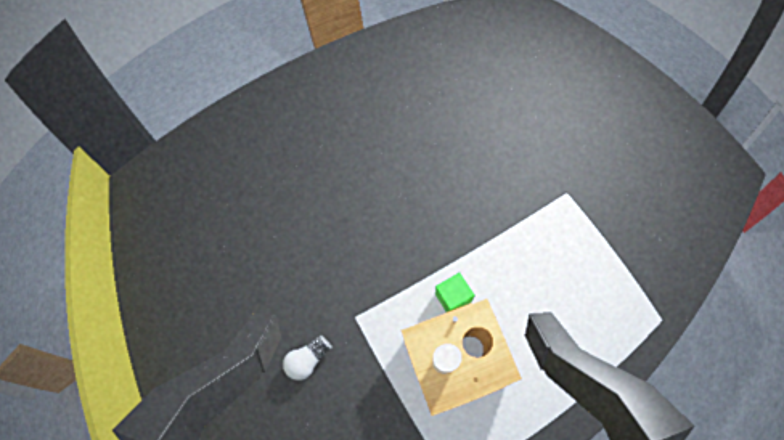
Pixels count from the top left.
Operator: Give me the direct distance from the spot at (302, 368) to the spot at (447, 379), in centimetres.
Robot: 19.3cm
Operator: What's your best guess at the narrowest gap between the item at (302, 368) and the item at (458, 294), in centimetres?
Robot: 16.5cm
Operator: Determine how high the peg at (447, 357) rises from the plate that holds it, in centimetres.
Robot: 6.0cm
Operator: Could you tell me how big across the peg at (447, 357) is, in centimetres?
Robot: 2.7cm
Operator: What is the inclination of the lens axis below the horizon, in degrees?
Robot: 61°
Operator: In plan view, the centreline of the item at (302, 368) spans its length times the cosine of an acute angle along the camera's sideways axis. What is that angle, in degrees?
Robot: 41°
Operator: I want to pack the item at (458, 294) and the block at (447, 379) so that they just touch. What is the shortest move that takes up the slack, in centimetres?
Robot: 0.9cm
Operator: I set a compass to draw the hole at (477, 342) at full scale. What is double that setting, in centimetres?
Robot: 3.8cm
